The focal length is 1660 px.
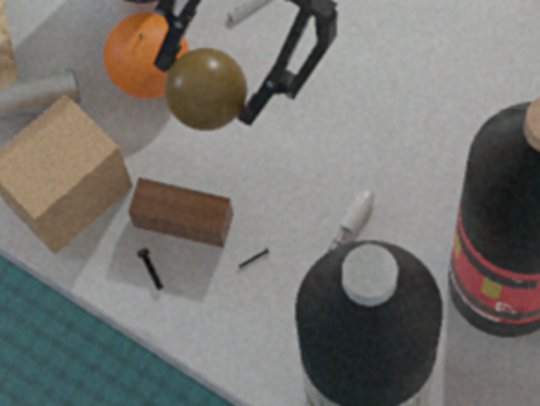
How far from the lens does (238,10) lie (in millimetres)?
1300

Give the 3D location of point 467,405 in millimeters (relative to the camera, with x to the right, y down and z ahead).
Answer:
(142, 146, 1194)

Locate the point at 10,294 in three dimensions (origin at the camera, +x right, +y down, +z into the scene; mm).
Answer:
(-346, 122, 2230)

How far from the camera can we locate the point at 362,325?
0.934 metres

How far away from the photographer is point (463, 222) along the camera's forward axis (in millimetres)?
1066

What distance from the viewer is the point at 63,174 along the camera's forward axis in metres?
1.183

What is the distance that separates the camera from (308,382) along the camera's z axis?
1.060 meters

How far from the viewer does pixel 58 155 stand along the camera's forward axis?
1.188 metres

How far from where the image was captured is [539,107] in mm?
934

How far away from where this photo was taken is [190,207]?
3.996ft
